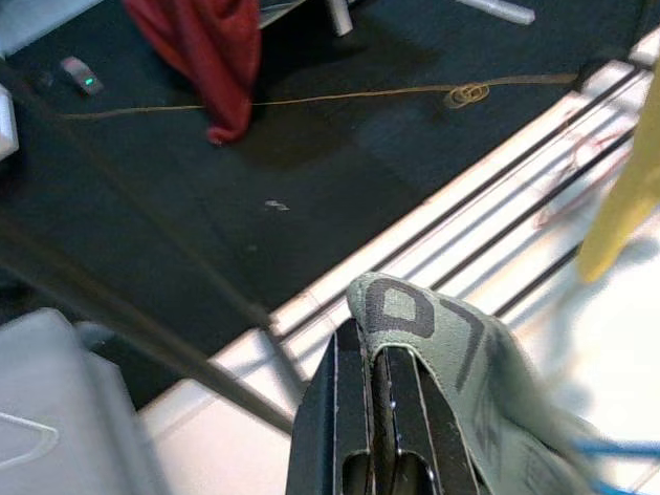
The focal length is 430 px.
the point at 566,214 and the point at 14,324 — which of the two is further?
the point at 566,214

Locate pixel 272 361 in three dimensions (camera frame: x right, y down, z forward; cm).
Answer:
(-12.4, 24.5, 91.4)

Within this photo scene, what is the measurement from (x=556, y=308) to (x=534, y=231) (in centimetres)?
18.4

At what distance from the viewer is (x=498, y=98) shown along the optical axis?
114.7cm

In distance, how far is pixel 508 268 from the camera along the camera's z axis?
88.7cm

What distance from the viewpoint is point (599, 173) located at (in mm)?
951

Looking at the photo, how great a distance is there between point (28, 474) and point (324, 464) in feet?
2.141

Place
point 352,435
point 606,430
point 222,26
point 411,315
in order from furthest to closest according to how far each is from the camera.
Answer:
point 222,26 > point 606,430 > point 411,315 > point 352,435

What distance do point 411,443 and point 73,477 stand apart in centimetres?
61.9

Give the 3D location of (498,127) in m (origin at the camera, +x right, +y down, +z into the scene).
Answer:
(0.431, -0.308, 1.086)

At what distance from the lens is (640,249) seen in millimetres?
835

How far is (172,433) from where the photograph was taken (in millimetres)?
883

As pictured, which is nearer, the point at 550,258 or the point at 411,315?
the point at 411,315

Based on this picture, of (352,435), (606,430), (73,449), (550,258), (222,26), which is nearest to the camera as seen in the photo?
(352,435)

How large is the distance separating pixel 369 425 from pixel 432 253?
2.979 feet

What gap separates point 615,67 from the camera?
42.28 inches

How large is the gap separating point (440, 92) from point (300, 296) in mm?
725

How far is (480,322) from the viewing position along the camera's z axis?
0.430 feet

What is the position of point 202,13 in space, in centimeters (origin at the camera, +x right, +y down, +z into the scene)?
(-33.6, -61.7, 111.7)

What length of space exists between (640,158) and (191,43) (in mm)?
1169

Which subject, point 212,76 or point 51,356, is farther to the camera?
point 212,76

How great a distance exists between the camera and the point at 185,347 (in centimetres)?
30.5

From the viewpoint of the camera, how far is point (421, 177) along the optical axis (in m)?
1.064
